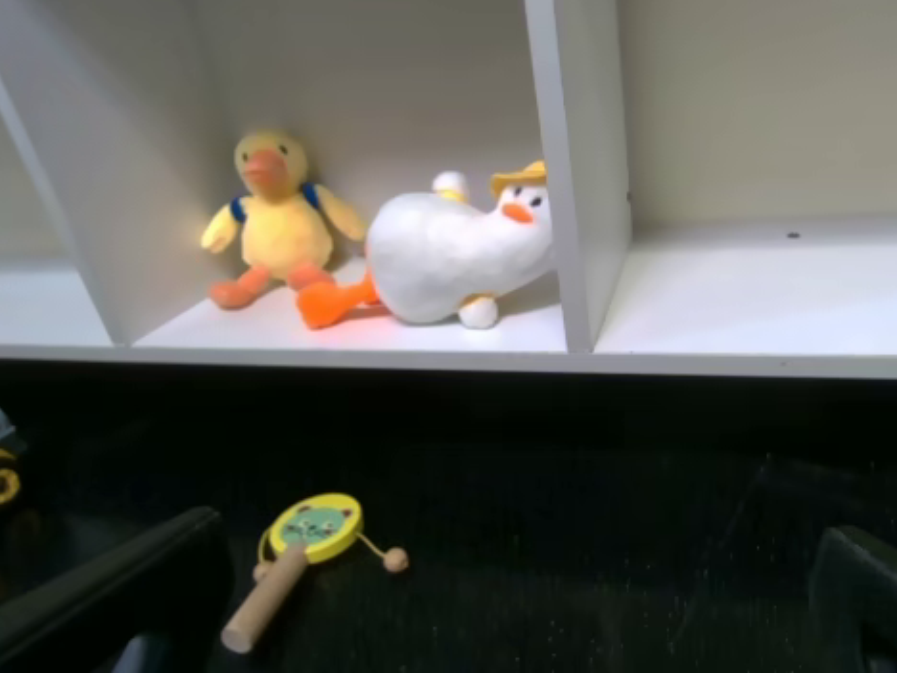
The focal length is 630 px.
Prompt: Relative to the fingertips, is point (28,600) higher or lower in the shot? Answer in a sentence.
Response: Point (28,600) is lower in the shot.

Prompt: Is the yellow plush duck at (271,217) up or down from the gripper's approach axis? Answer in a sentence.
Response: In the gripper's own frame, pointing straight at the yellow plush duck at (271,217) requires the gripper to move down.

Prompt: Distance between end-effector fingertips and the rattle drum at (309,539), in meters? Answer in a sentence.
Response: The distance separating the rattle drum at (309,539) from the fingertips is 0.278 meters.

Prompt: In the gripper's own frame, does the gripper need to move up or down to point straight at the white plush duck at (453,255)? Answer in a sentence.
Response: To aim directly at the white plush duck at (453,255), the end effector must shift, in its own frame, down.

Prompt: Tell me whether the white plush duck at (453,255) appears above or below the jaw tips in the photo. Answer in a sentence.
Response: The white plush duck at (453,255) appears above the jaw tips in the photo.

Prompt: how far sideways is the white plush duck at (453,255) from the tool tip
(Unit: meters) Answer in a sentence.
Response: The lateral offset of the white plush duck at (453,255) from the gripper fingertips is 0.047 meters to the left.

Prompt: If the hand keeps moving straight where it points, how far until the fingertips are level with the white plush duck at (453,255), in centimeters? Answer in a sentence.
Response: Only counting the approach direction, the white plush duck at (453,255) is forward of the fingertip plane by 25.3 centimeters.

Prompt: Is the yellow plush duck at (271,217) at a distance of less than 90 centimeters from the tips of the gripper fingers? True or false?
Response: True.

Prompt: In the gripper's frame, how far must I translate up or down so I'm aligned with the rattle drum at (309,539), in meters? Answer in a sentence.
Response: The up/down move of the end effector in its own frame that lines it up with the rattle drum at (309,539) is 0.184 meters down.

